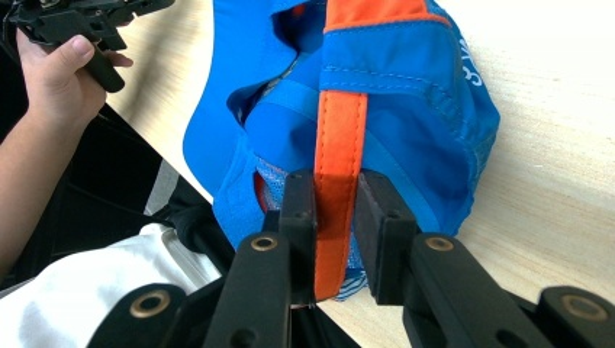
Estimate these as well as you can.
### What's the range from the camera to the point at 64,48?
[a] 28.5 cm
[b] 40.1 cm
[a] 28.5 cm

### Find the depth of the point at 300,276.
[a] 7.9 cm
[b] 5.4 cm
[a] 7.9 cm

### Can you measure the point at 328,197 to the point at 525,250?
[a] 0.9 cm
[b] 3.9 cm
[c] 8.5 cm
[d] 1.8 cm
[c] 8.5 cm

